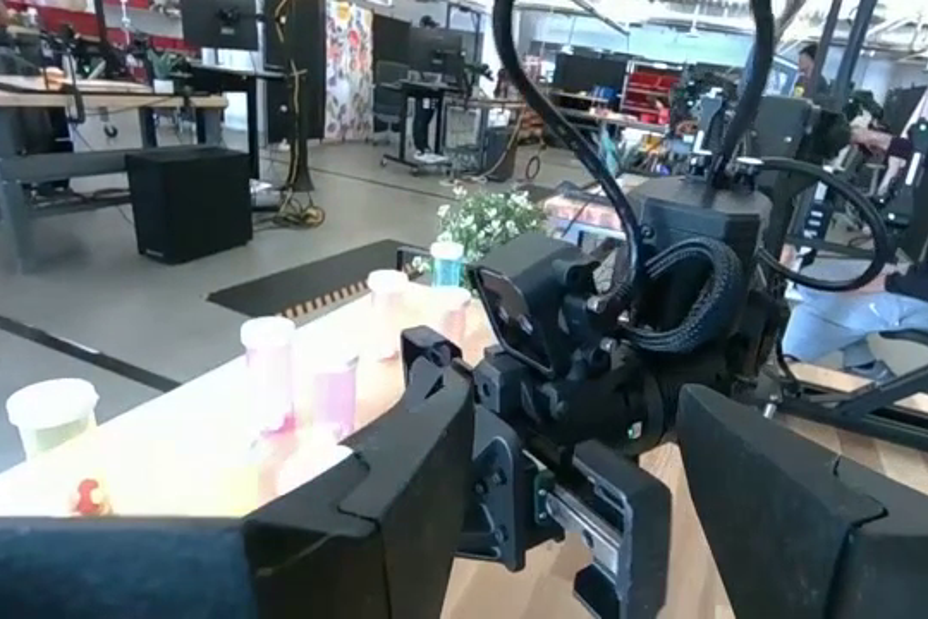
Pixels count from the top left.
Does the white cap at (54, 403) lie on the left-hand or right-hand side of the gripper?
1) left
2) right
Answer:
1)
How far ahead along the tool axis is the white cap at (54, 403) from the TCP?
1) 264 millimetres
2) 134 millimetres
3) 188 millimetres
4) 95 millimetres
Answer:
4)
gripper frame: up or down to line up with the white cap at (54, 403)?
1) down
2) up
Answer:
1)
